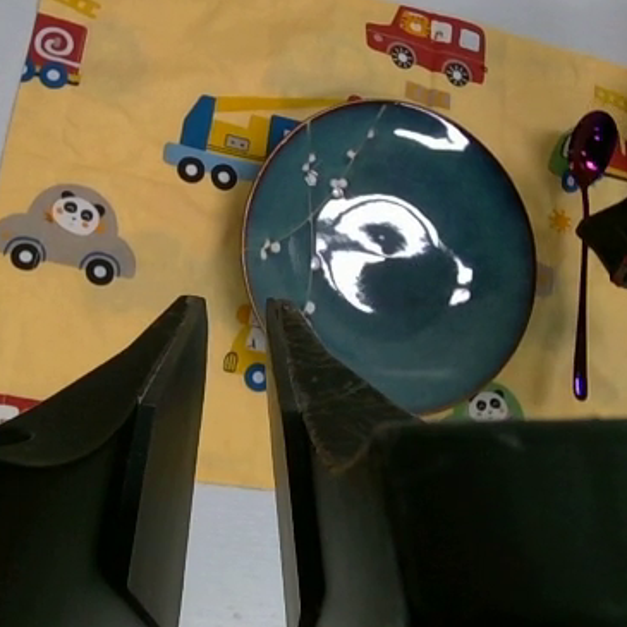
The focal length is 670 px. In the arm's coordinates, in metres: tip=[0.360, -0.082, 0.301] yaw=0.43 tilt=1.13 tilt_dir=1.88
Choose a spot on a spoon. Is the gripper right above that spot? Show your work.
Spoon: at (593, 140)
Going straight down, the gripper lands at: (135, 363)
Offset right in the image ≈ 0.331 m
Offset up in the image ≈ 0.165 m
Image right, in the arm's axes = (cos(yaw), sin(yaw)) = (cos(0.43), sin(0.43)) = (0.909, 0.417)
Image up, in the arm's axes = (-sin(yaw), cos(yaw)) = (-0.417, 0.909)
Move = offset right * image right + offset up * image up = 0.331 * (0.909, 0.417) + 0.165 * (-0.417, 0.909) = (0.232, 0.288) m
Goal = tip + move = (0.360, -0.082) + (0.232, 0.288) = (0.592, 0.206) m
Distance to move = sqrt(0.232^2 + 0.288^2) = 0.370 m
Lined up (within 0.02 m)? 0.370 >= 0.02, so no
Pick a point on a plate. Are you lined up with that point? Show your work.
Plate: at (387, 225)
Going straight down, the gripper lands at: (135, 363)
Offset right in the image ≈ 0.170 m
Offset up in the image ≈ 0.095 m
Image right, in the arm's axes = (cos(yaw), sin(yaw)) = (cos(0.43), sin(0.43)) = (0.909, 0.417)
Image up, in the arm's axes = (-sin(yaw), cos(yaw)) = (-0.417, 0.909)
Move = offset right * image right + offset up * image up = 0.170 * (0.909, 0.417) + 0.095 * (-0.417, 0.909) = (0.115, 0.157) m
Goal = tip + move = (0.360, -0.082) + (0.115, 0.157) = (0.475, 0.075) m
Distance to move = sqrt(0.115^2 + 0.157^2) = 0.195 m
Lined up (within 0.02 m)? 0.195 >= 0.02, so no
